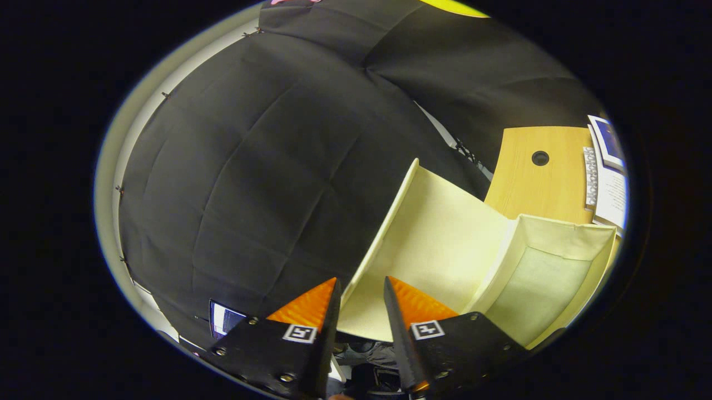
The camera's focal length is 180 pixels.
The spot at x=437, y=190 and the spot at x=270, y=177: distance? [meters] Round it.
0.55 meters

How much distance lies between the spot at x=214, y=261 and the spot at x=473, y=122, point to point? [meters] Round it.
1.22 meters

How far from the camera would you say the spot at x=437, y=190 is? [meters] Round it.
0.17 meters

What's the distance from my viewpoint to the spot at x=367, y=228? [meters] Round it.
0.72 meters

distance from camera to the spot at x=473, y=122? [meters] Round it.
0.56 meters

Give an estimate of the distance between the spot at x=367, y=228 and the spot at x=415, y=98. [meters] Round it.
0.68 meters

